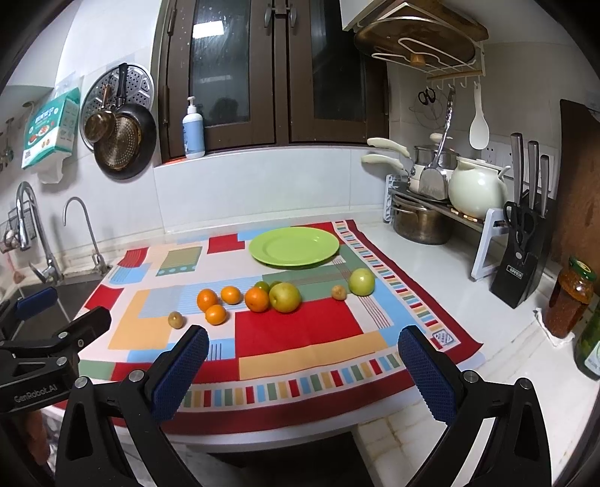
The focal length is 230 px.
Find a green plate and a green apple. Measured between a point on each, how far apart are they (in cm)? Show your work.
Green plate: at (292, 245), depth ≈ 59.1 cm
Green apple: at (361, 283), depth ≈ 39.0 cm
Difference across the image ≈ 14.7 cm
Depth difference = 59.1 - 39.0 = 20.1 cm
Straight-line distance = √(difference across the image² + depth difference²) = √(14.7² + 20.1²) = 24.9 cm
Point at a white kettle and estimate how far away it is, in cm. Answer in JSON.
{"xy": [478, 188], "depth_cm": 37.0}
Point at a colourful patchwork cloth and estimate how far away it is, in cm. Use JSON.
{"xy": [328, 359], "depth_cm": 28.4}
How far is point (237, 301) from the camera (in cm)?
38.7
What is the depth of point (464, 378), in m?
0.061
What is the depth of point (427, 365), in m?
0.076
